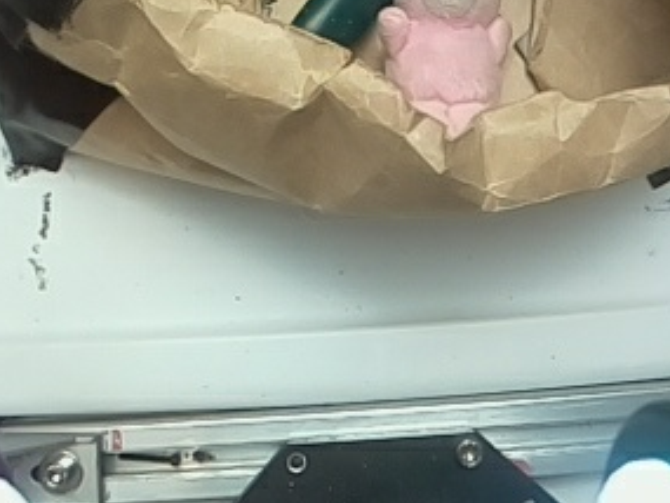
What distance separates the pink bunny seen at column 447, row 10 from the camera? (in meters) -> Approximately 0.257 m.
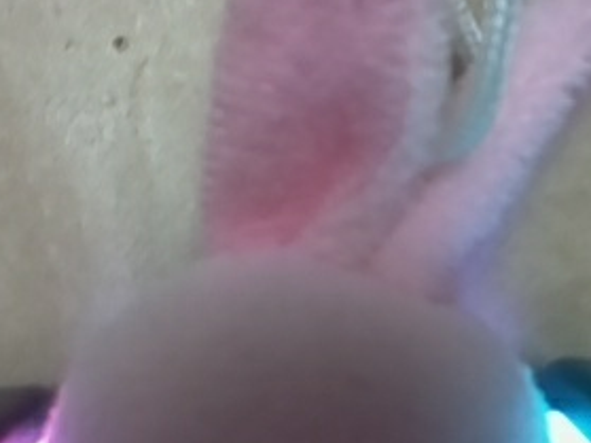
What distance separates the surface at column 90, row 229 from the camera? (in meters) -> Approximately 0.062 m.
